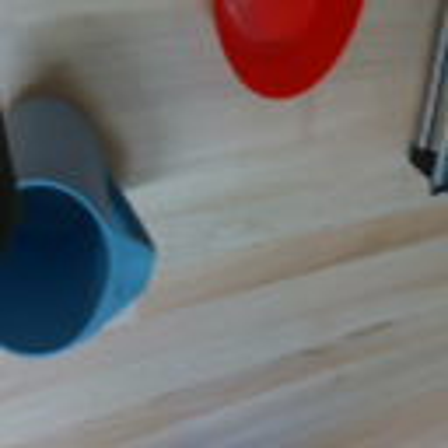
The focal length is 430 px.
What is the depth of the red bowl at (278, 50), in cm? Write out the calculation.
Physical size ≈ 9.6 cm
Opposite edges: (225, 49), (341, 49)
Size in the image = 341 - 225 = 116 px
Distance = focal length * physical size / size in the image = 430 * 9.6 / 116 = 35.6 cm
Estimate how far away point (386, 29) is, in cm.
38.8
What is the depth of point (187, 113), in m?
0.37
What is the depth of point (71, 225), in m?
0.36
